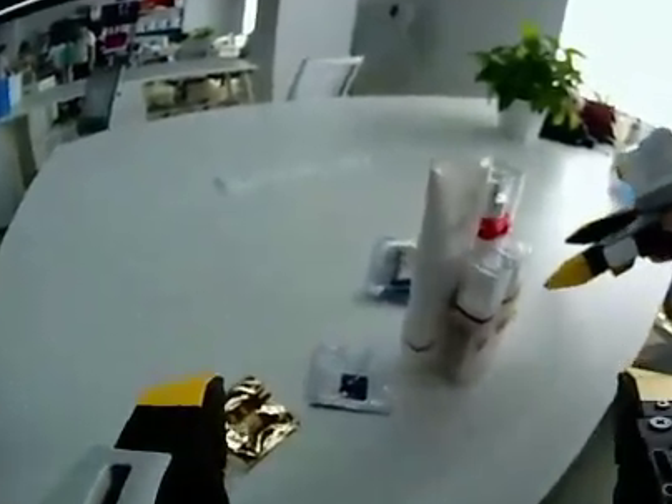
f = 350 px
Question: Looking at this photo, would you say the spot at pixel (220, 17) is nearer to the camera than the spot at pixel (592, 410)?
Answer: No

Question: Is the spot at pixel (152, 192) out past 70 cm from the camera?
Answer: No

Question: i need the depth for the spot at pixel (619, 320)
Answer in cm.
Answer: 31.3 cm

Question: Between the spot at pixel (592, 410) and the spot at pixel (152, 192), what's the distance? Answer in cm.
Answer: 66.8 cm

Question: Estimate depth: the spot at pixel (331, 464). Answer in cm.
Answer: 21.5 cm

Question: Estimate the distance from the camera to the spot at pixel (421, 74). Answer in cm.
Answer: 267.4 cm

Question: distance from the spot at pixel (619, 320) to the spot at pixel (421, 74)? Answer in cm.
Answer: 287.9 cm

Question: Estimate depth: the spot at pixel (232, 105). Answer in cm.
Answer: 341.9 cm

